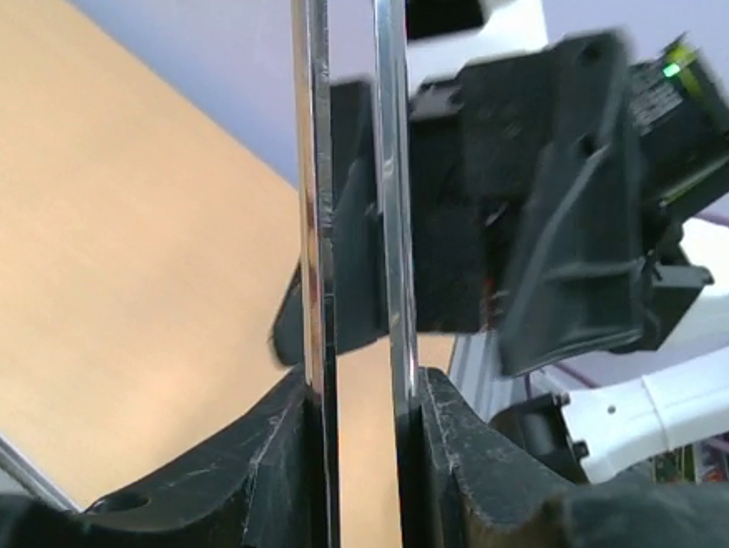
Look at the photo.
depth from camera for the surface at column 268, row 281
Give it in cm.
~63.5 centimeters
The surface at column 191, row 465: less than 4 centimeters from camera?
No
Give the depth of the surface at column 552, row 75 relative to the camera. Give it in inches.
~8.6 inches
